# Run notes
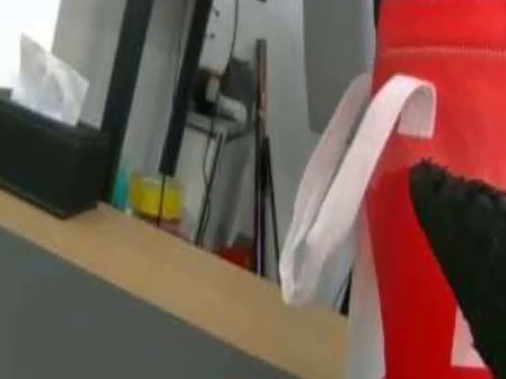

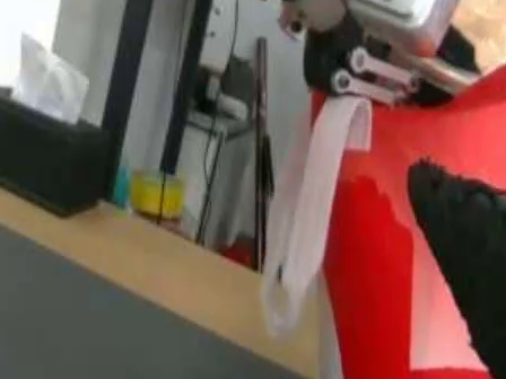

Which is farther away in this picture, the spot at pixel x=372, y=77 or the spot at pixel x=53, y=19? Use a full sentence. Between the spot at pixel x=372, y=77 and the spot at pixel x=53, y=19, the greater distance from the camera belongs to the spot at pixel x=53, y=19.
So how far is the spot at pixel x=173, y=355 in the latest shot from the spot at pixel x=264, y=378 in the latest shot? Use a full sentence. A straight line from the spot at pixel x=173, y=355 in the latest shot to the spot at pixel x=264, y=378 in the latest shot would be 101 millimeters long.
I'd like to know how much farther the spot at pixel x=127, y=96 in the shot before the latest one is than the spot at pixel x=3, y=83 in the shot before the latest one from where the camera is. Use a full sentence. Compared with the spot at pixel x=3, y=83 in the shot before the latest one, the spot at pixel x=127, y=96 in the shot before the latest one is farther from the lens by 178 millimeters.
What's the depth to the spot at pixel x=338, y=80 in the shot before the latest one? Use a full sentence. The spot at pixel x=338, y=80 in the shot before the latest one lies at roughly 1930 millimeters from the camera.
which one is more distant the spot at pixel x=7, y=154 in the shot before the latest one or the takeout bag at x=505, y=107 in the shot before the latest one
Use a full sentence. Comparing how far the spot at pixel x=7, y=154 in the shot before the latest one and the takeout bag at x=505, y=107 in the shot before the latest one are from the camera, the farther is the spot at pixel x=7, y=154 in the shot before the latest one.
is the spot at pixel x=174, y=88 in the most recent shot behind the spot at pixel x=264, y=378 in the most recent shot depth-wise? Yes
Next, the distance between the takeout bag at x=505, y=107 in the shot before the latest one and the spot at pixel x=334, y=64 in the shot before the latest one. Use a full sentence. The distance separating the takeout bag at x=505, y=107 in the shot before the latest one and the spot at pixel x=334, y=64 in the shot before the latest one is roughly 1711 millimeters.
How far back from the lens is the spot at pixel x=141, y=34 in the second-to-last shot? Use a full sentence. Measured from the camera, the spot at pixel x=141, y=34 in the second-to-last shot is 1069 millimeters away.
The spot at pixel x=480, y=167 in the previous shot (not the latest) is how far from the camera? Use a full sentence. From where the picture was taken, the spot at pixel x=480, y=167 in the previous shot (not the latest) is about 287 millimeters away.
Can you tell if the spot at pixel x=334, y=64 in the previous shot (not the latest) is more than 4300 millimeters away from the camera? No
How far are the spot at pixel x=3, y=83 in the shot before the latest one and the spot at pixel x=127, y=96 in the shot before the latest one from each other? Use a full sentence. The distance of the spot at pixel x=3, y=83 in the shot before the latest one from the spot at pixel x=127, y=96 in the shot before the latest one is about 261 millimeters.
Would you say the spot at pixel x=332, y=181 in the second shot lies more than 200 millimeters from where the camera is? Yes
